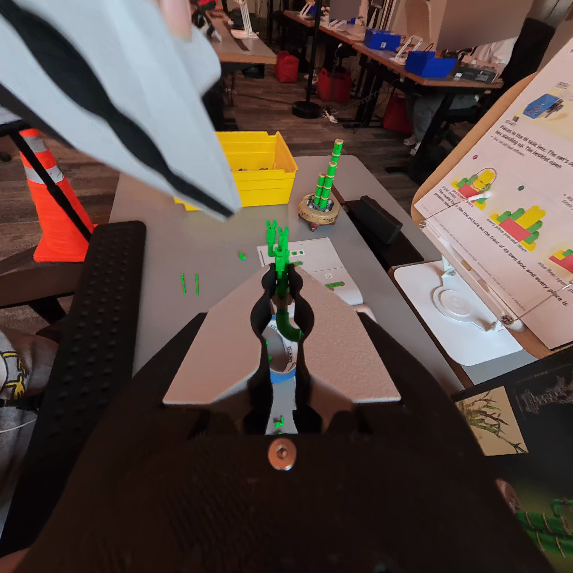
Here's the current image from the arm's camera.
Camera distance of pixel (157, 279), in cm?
46.7 centimeters
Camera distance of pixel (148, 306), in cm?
42.9 centimeters
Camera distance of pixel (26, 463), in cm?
27.1 centimeters
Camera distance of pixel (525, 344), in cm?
30.1 centimeters
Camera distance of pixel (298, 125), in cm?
283.6 centimeters
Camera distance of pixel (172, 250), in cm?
51.4 centimeters
